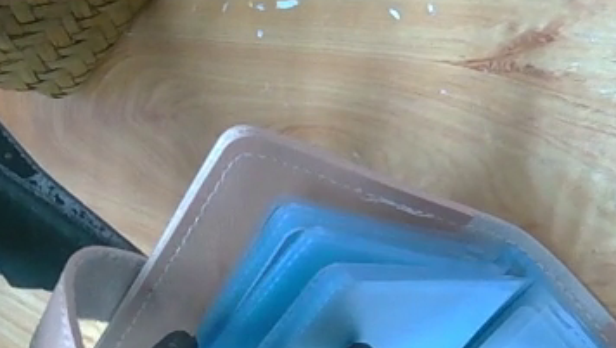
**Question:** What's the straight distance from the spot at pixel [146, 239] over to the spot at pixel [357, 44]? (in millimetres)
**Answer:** 113

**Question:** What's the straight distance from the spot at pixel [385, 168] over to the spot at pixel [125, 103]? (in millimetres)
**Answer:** 118

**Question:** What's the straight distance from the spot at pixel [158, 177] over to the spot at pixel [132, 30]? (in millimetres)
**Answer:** 53

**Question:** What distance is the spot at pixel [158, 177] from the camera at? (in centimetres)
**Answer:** 26.2

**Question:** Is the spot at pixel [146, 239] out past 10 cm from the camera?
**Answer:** Yes

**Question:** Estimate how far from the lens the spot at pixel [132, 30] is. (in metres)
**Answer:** 0.270

